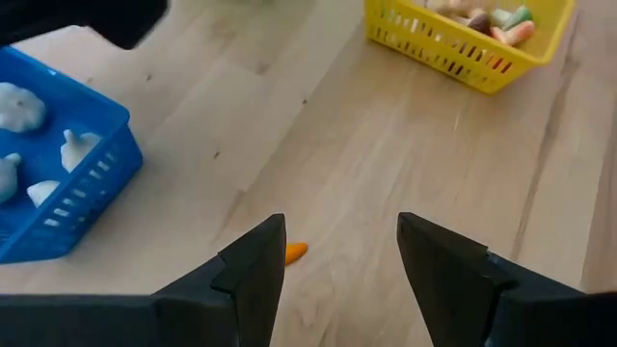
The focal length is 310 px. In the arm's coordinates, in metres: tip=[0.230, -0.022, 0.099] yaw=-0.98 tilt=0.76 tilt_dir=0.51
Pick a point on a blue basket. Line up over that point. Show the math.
Blue basket: pixel (43, 230)
Where the gripper would land: (315, 270)
Offset right in the picture ~ -0.157 m
Offset up in the picture ~ 0.017 m
Picture right, in the arm's axes = (cos(yaw), sin(yaw)) = (cos(-0.98), sin(-0.98)) = (0.557, -0.830)
Picture up, in the arm's axes = (-sin(yaw), cos(yaw)) = (0.830, 0.557)
Move = offset right * picture right + offset up * picture up = -0.157 * (0.557, -0.830) + 0.017 * (0.830, 0.557) = (-0.073, 0.140) m
Target = tip + move = (0.230, -0.022) + (-0.073, 0.140) = (0.157, 0.118) m
Distance to move = sqrt((-0.073)**2 + 0.140**2) = 0.158 m
Lined up already (within 0.02 m)? 0.158 >= 0.02, so no
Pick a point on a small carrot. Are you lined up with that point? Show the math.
Small carrot: pixel (296, 249)
Where the gripper would land: (315, 270)
Offset right in the picture ~ -0.013 m
Offset up in the picture ~ 0.013 m
Picture right, in the arm's axes = (cos(yaw), sin(yaw)) = (cos(-0.98), sin(-0.98)) = (0.557, -0.830)
Picture up, in the arm's axes = (-sin(yaw), cos(yaw)) = (0.830, 0.557)
Move = offset right * picture right + offset up * picture up = -0.013 * (0.557, -0.830) + 0.013 * (0.830, 0.557) = (0.004, 0.018) m
Target = tip + move = (0.230, -0.022) + (0.004, 0.018) = (0.234, -0.004) m
Distance to move = sqrt(0.004**2 + 0.018**2) = 0.018 m
Lined up (within 0.02 m)? 0.018 < 0.02, so yes
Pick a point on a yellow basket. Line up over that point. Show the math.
Yellow basket: pixel (408, 28)
Where the gripper would land: (315, 270)
Offset right in the picture ~ 0.073 m
Offset up in the picture ~ 0.183 m
Picture right, in the arm's axes = (cos(yaw), sin(yaw)) = (cos(-0.98), sin(-0.98)) = (0.557, -0.830)
Picture up, in the arm's axes = (-sin(yaw), cos(yaw)) = (0.830, 0.557)
Move = offset right * picture right + offset up * picture up = 0.073 * (0.557, -0.830) + 0.183 * (0.830, 0.557) = (0.193, 0.041) m
Target = tip + move = (0.230, -0.022) + (0.193, 0.041) = (0.423, 0.019) m
Distance to move = sqrt(0.193**2 + 0.041**2) = 0.197 m
Lined up already (within 0.02 m)? 0.197 >= 0.02, so no
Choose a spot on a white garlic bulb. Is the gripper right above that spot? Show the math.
White garlic bulb: pixel (22, 106)
Where the gripper would land: (315, 270)
Offset right in the picture ~ -0.218 m
Offset up in the picture ~ 0.113 m
Picture right, in the arm's axes = (cos(yaw), sin(yaw)) = (cos(-0.98), sin(-0.98)) = (0.557, -0.830)
Picture up, in the arm's axes = (-sin(yaw), cos(yaw)) = (0.830, 0.557)
Move = offset right * picture right + offset up * picture up = -0.218 * (0.557, -0.830) + 0.113 * (0.830, 0.557) = (-0.028, 0.244) m
Target = tip + move = (0.230, -0.022) + (-0.028, 0.244) = (0.202, 0.222) m
Distance to move = sqrt((-0.028)**2 + 0.244**2) = 0.246 m
Lined up (within 0.02 m)? 0.246 >= 0.02, so no
